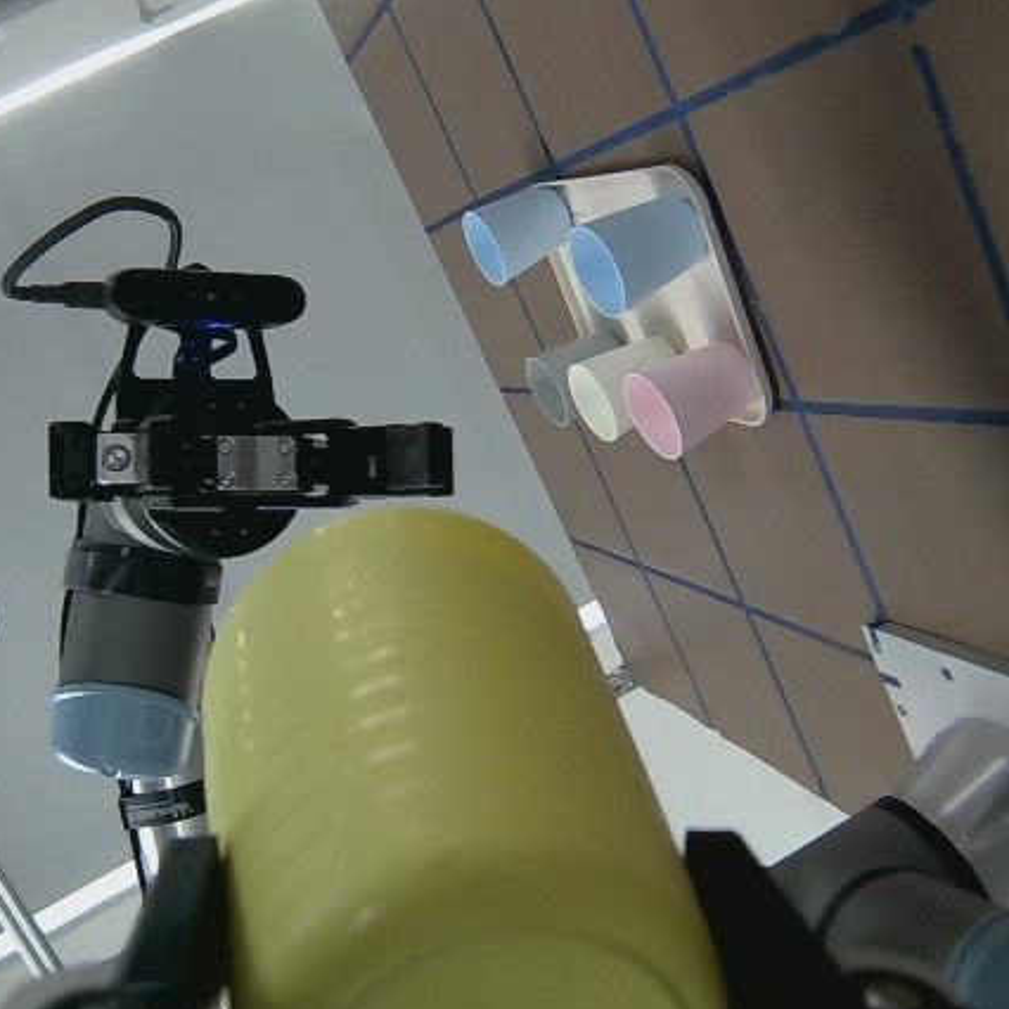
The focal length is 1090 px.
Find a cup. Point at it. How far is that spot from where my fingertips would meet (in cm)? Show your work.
Where the fingertips would meet: pixel (454, 895), depth ~ 16.0 cm
Cup: pixel (633, 252), depth ~ 81.3 cm
Forward = object depth - fingertip depth = 81.3 - 16.0 = 65.3 cm
Right of the fingertips ~ 17.7 cm
Down from the fingertips ~ -23.2 cm
Total distance = sqrt(forward**2 + right**2 + down**2) = sqrt(65.3**2 + 17.7**2 + (-23.2)**2) = 71.5 cm
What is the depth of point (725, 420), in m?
0.872
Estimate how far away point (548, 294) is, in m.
1.203
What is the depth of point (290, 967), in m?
0.115
